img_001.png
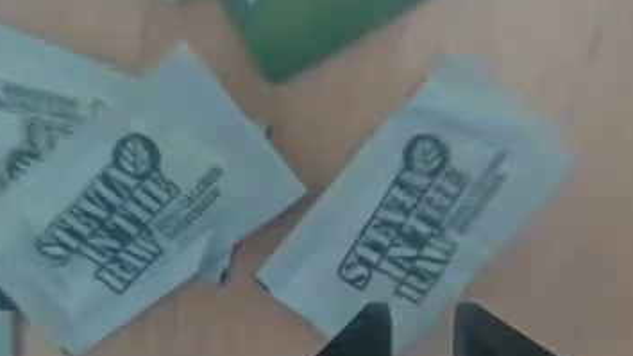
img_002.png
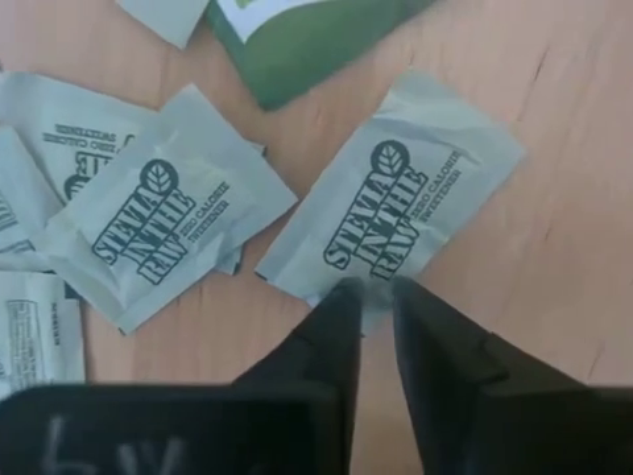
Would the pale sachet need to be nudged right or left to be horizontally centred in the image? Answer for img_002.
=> right
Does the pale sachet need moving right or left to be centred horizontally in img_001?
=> left
